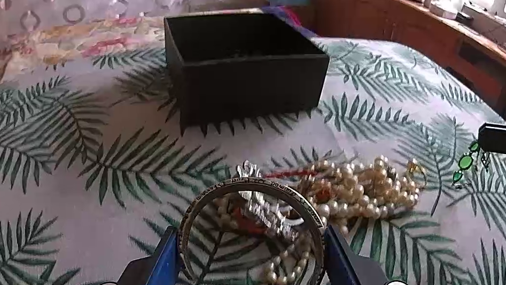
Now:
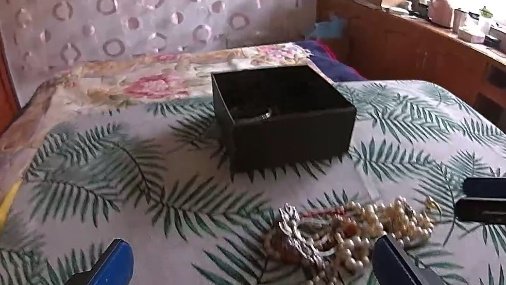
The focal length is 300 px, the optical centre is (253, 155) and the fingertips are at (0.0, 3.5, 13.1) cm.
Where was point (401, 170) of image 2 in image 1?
[378, 129]
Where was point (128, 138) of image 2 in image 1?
[69, 93]
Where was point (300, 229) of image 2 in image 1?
[263, 192]
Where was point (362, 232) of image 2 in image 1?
[338, 196]
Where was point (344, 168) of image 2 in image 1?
[313, 124]
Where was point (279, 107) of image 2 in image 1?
[238, 52]
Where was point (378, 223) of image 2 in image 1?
[357, 186]
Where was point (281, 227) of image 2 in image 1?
[239, 189]
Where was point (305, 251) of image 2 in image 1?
[270, 220]
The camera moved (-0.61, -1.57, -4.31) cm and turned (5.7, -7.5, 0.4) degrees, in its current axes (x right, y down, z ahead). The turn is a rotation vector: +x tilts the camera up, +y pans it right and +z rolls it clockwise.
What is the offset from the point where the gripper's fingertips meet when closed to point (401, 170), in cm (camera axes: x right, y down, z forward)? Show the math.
Match in image 1: (378, 129)
Lens distortion: too large to triangulate
Depth ~ 29.3 cm
Right of the camera ~ 15.8 cm
Down from the camera ~ 1.6 cm
From the fingertips = (right, down, depth) - fingertips = (15.8, 1.6, 29.3) - (0.0, 3.5, 13.1) = (15.8, -1.9, 16.2) cm
Between the fingers? no
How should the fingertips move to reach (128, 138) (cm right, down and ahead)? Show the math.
Match in image 1: (69, 93)
Lens distortion: too large to triangulate
Depth ~ 33.8 cm
Right of the camera ~ -15.1 cm
Down from the camera ~ -2.1 cm
From the fingertips = (right, down, depth) - fingertips = (-15.1, -2.1, 33.8) - (0.0, 3.5, 13.1) = (-15.1, -5.6, 20.7) cm
Between the fingers? no
